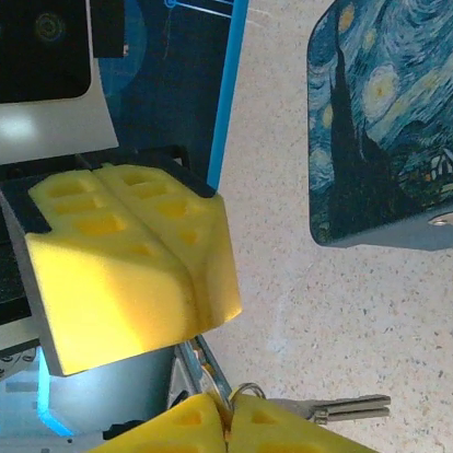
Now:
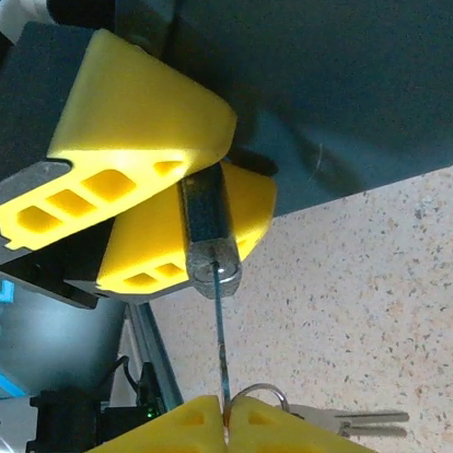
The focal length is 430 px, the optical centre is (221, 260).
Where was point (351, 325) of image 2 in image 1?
[439, 322]
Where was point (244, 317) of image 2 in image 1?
[317, 334]
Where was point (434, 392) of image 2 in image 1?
out of view
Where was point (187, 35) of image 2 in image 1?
moved
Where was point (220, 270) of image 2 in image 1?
moved
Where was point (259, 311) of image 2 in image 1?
[334, 325]
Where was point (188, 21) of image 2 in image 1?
moved
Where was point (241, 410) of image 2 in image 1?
on the gripper
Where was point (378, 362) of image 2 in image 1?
out of view
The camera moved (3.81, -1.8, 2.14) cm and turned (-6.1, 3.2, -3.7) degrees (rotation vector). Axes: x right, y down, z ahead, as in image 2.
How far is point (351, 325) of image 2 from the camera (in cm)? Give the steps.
In image 1: (439, 322)
Lens distortion: small
Corrected for the turn = (439, 322) rotated by (6.1, -3.2, 3.7) degrees = (405, 287)
Shift in x = 405 − 351 = 54 px
Pixels from centre = 405 − 221 = 184 px
Depth = (focal length × move right − pixels from centre × move ahead) ÷ shift = (430 × 3.81 − 184 × 2.14) ÷ 54 = (1638.3 − 393.76) ÷ 54 = 1244.54 ÷ 54 = 23.0 cm
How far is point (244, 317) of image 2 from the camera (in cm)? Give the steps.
In image 1: (317, 334)
Lens distortion: small
Corrected for the turn = (317, 334) rotated by (6.1, -3.2, 3.7) degrees = (288, 292)
Shift in x = 288 − 244 = 44 px
Pixels from centre = 288 − 221 = 67 px
Depth = (focal length × move right − pixels from centre × move ahead) ÷ shift = (430 × 3.81 − 67 × 2.14) ÷ 44 = (1638.3 − 143.38) ÷ 44 = 1494.92 ÷ 44 = 34.0 cm
